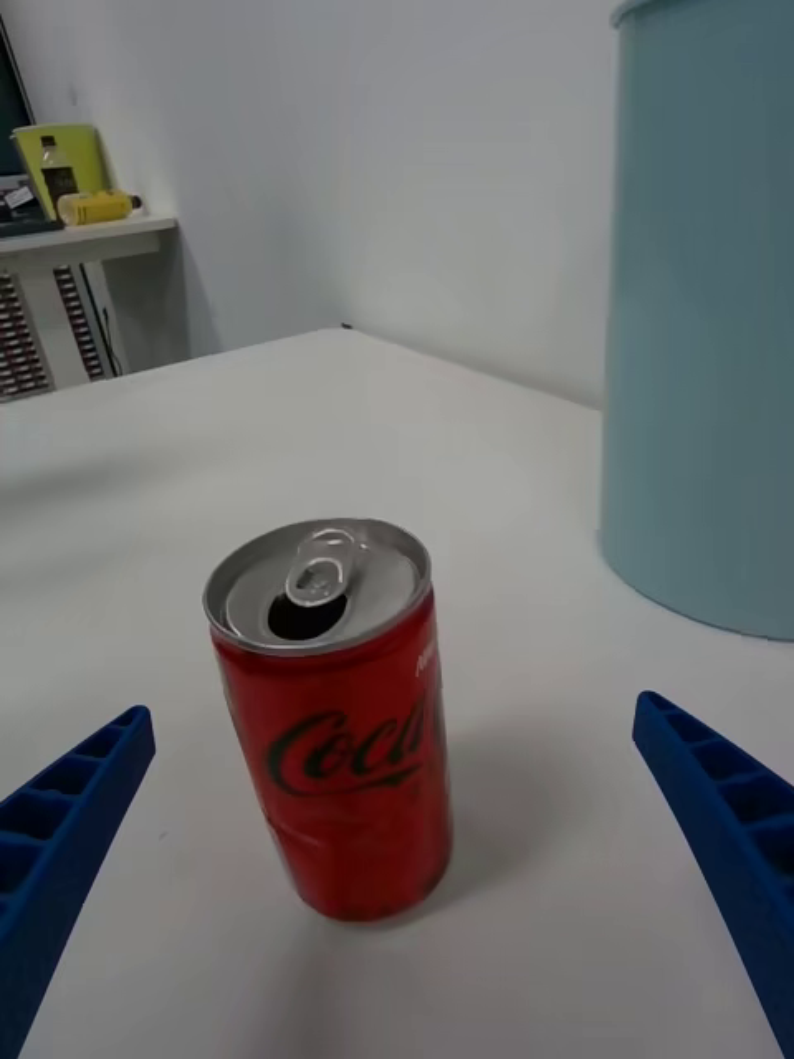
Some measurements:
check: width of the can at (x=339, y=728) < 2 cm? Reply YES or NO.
NO.
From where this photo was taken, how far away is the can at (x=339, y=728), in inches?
5.5 in.
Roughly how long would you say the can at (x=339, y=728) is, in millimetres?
111 mm.
